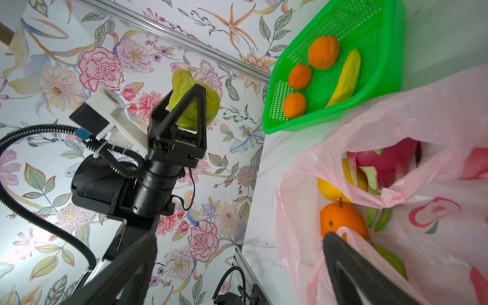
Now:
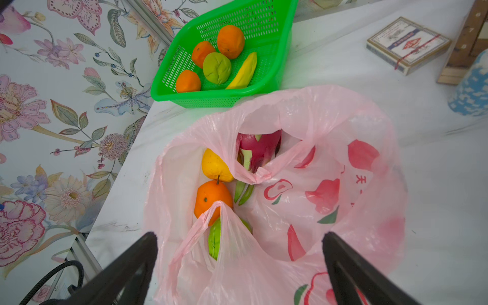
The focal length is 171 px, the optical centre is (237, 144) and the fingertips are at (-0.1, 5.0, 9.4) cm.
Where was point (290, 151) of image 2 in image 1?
[430, 164]
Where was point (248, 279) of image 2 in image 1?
out of view
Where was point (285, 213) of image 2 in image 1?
[455, 248]
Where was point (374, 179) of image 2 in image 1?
out of view
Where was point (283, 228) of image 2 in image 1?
[458, 269]
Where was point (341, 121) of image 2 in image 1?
out of view
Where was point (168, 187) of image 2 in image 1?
[291, 214]
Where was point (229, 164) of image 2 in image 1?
[342, 189]
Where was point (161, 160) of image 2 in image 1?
[279, 191]
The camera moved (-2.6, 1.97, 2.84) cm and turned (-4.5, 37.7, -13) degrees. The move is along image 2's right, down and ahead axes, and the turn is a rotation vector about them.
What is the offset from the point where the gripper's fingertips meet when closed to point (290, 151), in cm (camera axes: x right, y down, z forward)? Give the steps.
In image 1: (430, 164)
Lens distortion: small
With the camera's turn undone = (430, 164) rotated by (4.5, -37.7, 13) degrees = (265, 164)
Shift in x = 265 - 290 = -25 px
Pixels from centre = 265 - 237 = 28 px
Depth = (focal length * move right - pixels from centre * move ahead) / shift = (171 * (-2.6) - 28 * 2.84) / (-25) = (-444.6 - 79.52) / (-25) = -524.12 / (-25) = 21.0 cm
Right of the camera = (x - centre x) * depth / focal length = (290 - 237) * 21.0 / 171 = 6.5 cm
Down from the camera = (y - centre y) * depth / focal length = (151 - 144) * 21.0 / 171 = 0.9 cm
From the fingertips = (right, down, depth) - fingertips = (6.5, 0.9, 21.0) - (-0.1, 5.0, 9.4) = (6.6, -4.1, 11.6) cm
Between the fingers? no
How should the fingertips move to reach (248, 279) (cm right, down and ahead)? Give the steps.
In image 1: out of view, so can't triangulate
Estimated depth ≈ 16.5 cm
Right of the camera ≈ 1.1 cm
Down from the camera ≈ 12.3 cm
From the fingertips = (right, down, depth) - fingertips = (1.1, 12.3, 16.5) - (-0.1, 5.0, 9.4) = (1.2, 7.3, 7.1) cm
Between the fingers? no
